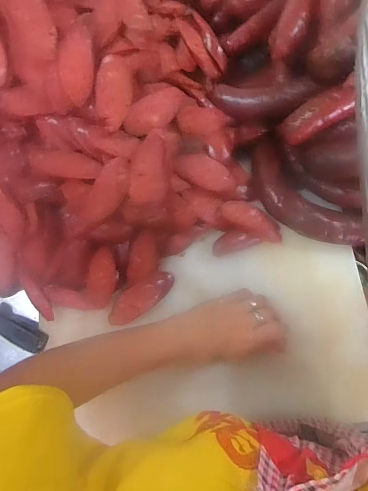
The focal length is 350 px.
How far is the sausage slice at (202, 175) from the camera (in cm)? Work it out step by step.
Edge pixels: (175, 160), (237, 185)
Actual span ~ 8.7 cm
Span in pixels = sqrt((237 - 175)**2 + (185 - 160)**2) = 67 px
Depth = focal length * actual span / span in pixels = 350 * 8.7 / 67 = 45.4 cm
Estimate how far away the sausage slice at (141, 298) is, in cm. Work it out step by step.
Edge pixels: (108, 320), (173, 276)
Actual span ~ 10.8 cm
Span in pixels = sqrt((173 - 108)**2 + (320 - 276)**2) = 78 px
Depth = focal length * actual span / span in pixels = 350 * 10.8 / 78 = 48.5 cm
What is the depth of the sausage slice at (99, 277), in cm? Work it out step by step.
Edge pixels: (108, 246), (96, 308)
Actual span ~ 8.5 cm
Span in pixels = sqrt((108 - 96)**2 + (308 - 246)**2) = 63 px
Depth = focal length * actual span / span in pixels = 350 * 8.5 / 63 = 47.2 cm
